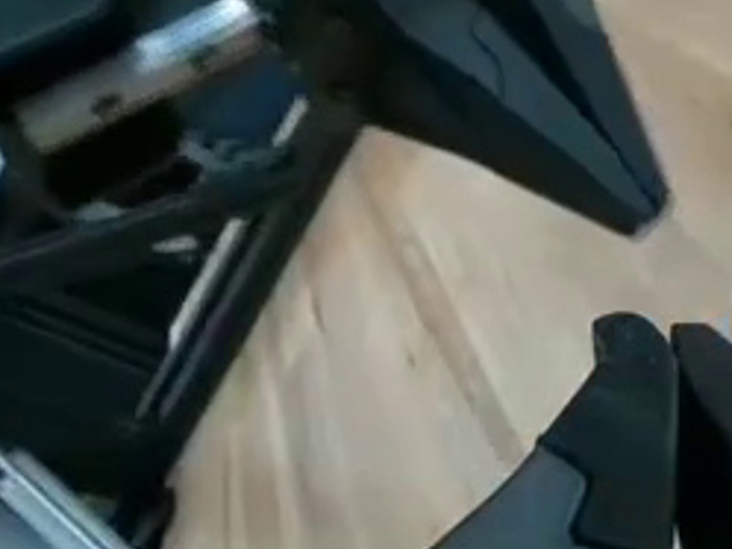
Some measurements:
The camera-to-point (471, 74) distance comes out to 17.9 cm.
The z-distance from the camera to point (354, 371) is 45.4 cm.
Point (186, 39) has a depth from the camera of 19.6 cm.
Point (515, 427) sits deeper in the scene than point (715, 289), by 6.7 cm.
